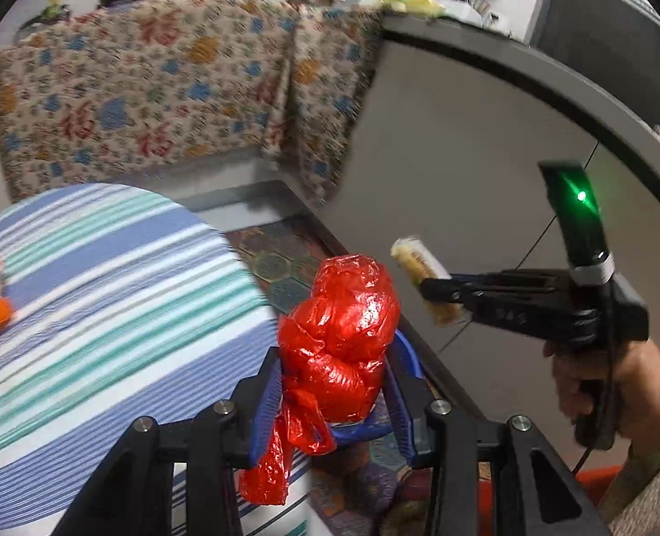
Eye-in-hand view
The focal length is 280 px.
Out of pixel <174, 402> and the crumpled red plastic bag at <345, 329>, closest to the camera is the crumpled red plastic bag at <345, 329>.
Given pixel <279, 269> and pixel <507, 412>, the farther one from the lens is pixel <279, 269>.
Along the camera's viewing axis, pixel <372, 88> is 60.6 centimeters out.
Measured point to point, the crumpled red plastic bag at <345, 329> and pixel <372, 88> are 70.7 centimeters apart.
